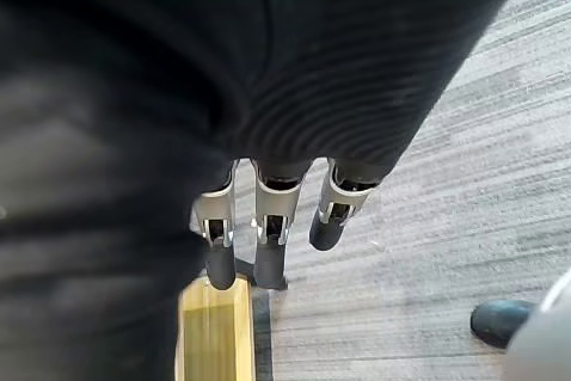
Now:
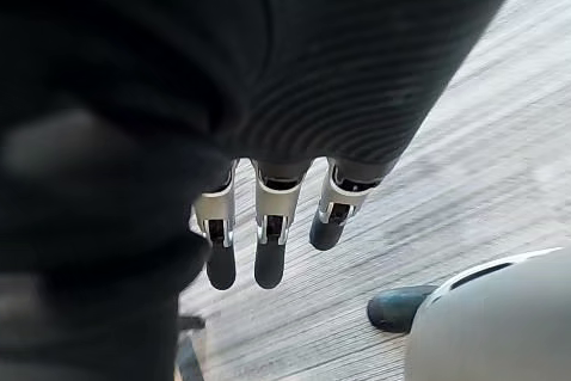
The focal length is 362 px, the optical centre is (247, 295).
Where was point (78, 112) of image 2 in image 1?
on the gripper
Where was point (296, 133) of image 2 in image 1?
on the gripper
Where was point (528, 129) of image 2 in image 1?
out of view
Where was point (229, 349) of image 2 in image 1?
[306, 317]
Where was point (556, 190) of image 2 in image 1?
out of view
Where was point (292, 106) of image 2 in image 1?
on the gripper
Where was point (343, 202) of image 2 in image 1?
on the gripper
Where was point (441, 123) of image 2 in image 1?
out of view
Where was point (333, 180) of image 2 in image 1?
on the gripper
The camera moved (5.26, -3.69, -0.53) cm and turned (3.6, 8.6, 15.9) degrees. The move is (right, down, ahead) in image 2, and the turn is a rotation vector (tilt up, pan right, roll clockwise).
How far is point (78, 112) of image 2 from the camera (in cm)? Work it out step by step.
In image 1: it moves with the camera, so can't triangulate
Estimated depth ≈ 3.8 cm
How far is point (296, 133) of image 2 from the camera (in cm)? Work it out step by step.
In image 1: it moves with the camera, so can't triangulate
Estimated depth ≈ 6.9 cm
